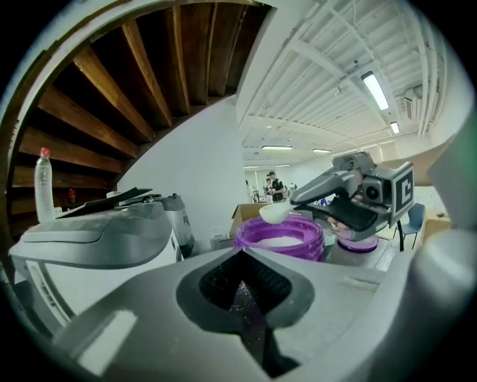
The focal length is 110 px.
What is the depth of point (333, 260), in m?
0.25
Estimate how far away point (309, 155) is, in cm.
435.8
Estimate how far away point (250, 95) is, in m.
1.27
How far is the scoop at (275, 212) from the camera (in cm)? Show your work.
Actual span ≈ 4.4 cm
Endpoints: (260, 215), (290, 211)
Span in pixels = sqrt((290 - 260)^2 + (215 - 211)^2) = 30 px
Depth = focal length * actual span / span in pixels = 110 * 4.4 / 30 = 16.1 cm
